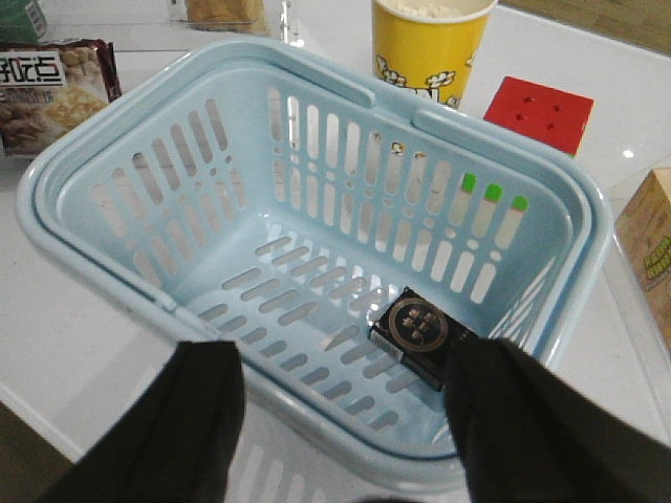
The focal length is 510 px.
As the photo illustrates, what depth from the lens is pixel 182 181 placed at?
417 millimetres

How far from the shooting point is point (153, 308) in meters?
0.256

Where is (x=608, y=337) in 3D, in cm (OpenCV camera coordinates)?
(24.0, 8.6, 45.3)

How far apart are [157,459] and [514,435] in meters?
0.055

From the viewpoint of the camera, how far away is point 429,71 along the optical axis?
0.480 m

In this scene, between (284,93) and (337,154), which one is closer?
(284,93)

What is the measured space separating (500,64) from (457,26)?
28.4 centimetres

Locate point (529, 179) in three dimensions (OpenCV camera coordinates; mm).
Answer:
(126, -38, 331)

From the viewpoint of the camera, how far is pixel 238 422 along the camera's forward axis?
0.106 meters

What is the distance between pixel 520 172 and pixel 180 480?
0.307m

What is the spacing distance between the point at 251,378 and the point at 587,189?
22.1 cm

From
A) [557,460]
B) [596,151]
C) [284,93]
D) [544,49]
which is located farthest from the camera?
[544,49]

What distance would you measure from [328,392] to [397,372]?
2.30 inches

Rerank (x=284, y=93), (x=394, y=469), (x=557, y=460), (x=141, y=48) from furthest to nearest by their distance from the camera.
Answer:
(x=141, y=48)
(x=284, y=93)
(x=394, y=469)
(x=557, y=460)

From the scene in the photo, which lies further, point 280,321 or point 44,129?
point 44,129

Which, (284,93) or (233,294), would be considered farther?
(233,294)

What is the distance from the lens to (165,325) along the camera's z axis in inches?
9.91

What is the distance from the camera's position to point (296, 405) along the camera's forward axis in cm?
22.8

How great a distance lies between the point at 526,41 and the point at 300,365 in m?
0.563

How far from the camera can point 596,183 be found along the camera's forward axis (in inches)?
12.11

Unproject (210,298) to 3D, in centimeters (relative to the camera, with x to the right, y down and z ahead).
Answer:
(-11.0, 5.3, 46.5)

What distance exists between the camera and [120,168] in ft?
1.168

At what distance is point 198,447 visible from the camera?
79mm
